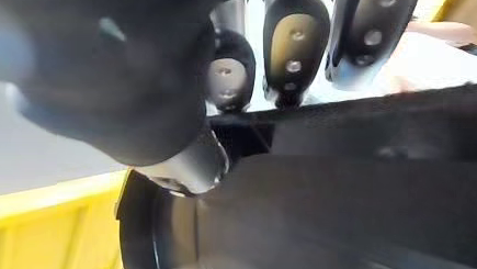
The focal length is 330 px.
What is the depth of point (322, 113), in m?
0.100
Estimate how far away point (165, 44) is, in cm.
6.6
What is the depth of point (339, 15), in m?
0.087
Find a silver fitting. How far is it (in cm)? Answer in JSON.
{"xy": [197, 168], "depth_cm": 9.9}
